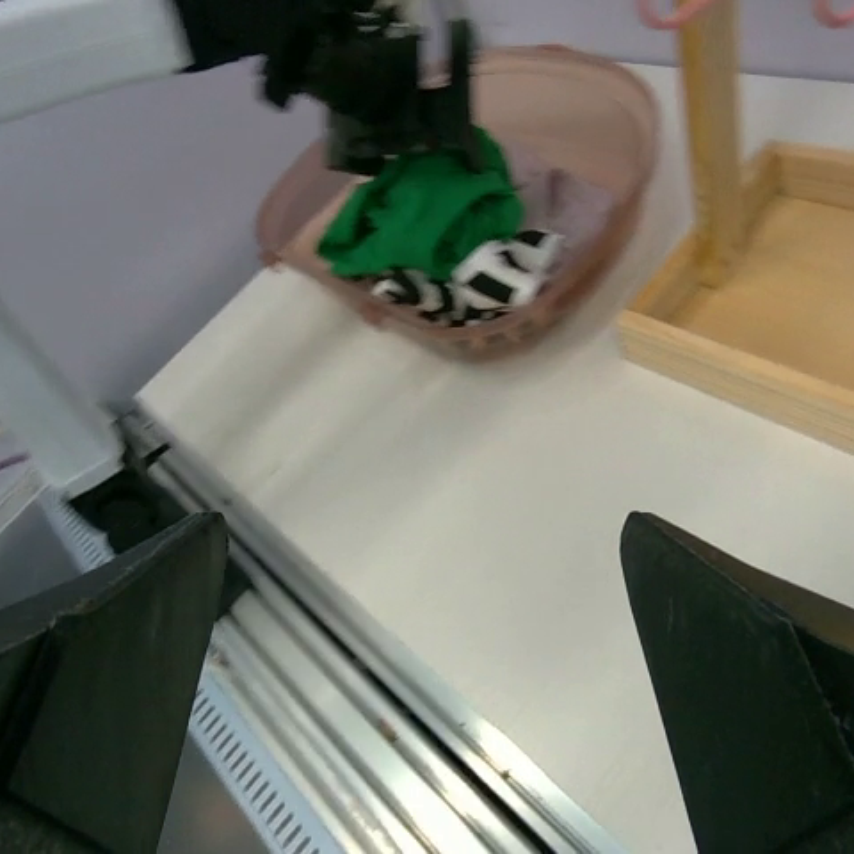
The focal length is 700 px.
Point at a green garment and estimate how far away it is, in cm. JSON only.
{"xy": [426, 212], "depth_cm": 59.5}
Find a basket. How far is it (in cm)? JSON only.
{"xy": [568, 105], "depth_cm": 75.0}
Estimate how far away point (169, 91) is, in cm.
78.8
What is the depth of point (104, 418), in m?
0.568
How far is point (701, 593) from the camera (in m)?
0.107
